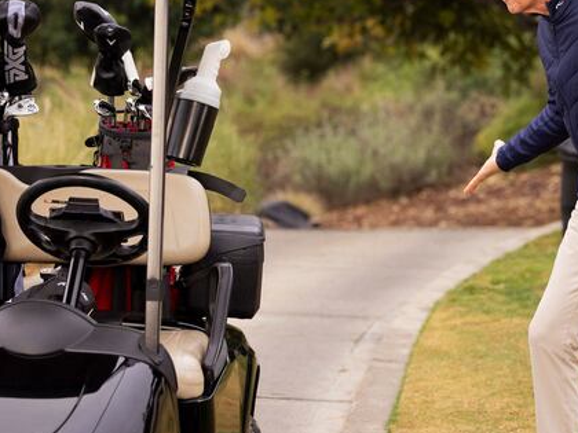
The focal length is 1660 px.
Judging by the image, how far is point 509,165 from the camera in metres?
5.28

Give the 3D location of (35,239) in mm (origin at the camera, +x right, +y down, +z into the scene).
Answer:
(-684, 63, 4462)

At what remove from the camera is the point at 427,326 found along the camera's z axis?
28.9 feet

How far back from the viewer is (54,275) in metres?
4.98

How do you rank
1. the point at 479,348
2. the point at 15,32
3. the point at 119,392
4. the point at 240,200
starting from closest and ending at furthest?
the point at 119,392, the point at 240,200, the point at 15,32, the point at 479,348

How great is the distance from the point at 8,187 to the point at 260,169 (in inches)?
594

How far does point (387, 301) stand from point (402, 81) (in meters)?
16.2

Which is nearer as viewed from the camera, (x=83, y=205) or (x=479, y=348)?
(x=83, y=205)

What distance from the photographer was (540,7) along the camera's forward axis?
4787 mm

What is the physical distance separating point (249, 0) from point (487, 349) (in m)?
9.28

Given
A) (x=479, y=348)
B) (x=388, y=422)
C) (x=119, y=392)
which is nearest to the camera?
(x=119, y=392)

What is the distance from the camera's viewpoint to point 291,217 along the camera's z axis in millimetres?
15731

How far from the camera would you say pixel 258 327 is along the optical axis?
890 cm

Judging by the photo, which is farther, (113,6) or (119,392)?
(113,6)

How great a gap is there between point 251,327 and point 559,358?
413cm

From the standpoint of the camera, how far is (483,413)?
22.0 ft

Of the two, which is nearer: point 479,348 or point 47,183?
point 47,183

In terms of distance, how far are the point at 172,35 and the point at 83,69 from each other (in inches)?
164

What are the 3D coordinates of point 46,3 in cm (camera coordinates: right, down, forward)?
(-293, -257, 1993)

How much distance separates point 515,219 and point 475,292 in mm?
6173

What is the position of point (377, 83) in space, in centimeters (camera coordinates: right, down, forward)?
(142, -214, 2649)

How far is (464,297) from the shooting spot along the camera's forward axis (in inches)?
381

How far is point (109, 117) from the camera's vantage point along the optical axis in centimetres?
571
